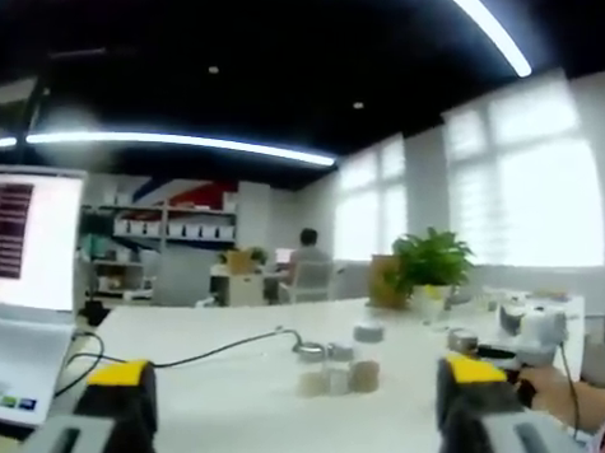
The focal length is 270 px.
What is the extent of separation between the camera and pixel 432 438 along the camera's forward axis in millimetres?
236

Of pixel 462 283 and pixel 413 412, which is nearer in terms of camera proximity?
pixel 413 412

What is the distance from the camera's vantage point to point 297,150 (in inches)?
164.76

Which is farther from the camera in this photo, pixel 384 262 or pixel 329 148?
pixel 329 148

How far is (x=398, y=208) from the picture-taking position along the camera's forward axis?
11.088 feet

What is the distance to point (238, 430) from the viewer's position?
0.27m

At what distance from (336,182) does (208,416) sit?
4.70m

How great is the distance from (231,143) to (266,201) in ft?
7.04

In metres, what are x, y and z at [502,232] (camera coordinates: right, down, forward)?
(1.885, 0.014, 1.987)

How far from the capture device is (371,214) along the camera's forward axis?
152.32 inches

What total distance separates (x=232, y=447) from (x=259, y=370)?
251 mm

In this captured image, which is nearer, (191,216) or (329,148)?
(329,148)

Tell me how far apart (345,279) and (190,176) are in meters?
3.72

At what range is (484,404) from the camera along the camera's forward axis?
0.179 ft

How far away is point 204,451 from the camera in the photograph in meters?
0.21

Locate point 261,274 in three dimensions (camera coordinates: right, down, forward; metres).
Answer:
(-0.489, 0.570, 3.126)

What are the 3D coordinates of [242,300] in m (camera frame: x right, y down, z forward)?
(-0.686, 0.847, 2.901)

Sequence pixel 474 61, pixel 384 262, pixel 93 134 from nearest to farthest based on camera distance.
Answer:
1. pixel 384 262
2. pixel 474 61
3. pixel 93 134

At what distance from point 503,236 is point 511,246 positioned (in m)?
0.13

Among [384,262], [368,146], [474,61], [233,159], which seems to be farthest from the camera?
[233,159]

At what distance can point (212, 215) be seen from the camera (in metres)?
5.12

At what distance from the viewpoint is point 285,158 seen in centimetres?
529.9

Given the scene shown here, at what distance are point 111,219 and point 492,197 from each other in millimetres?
4717
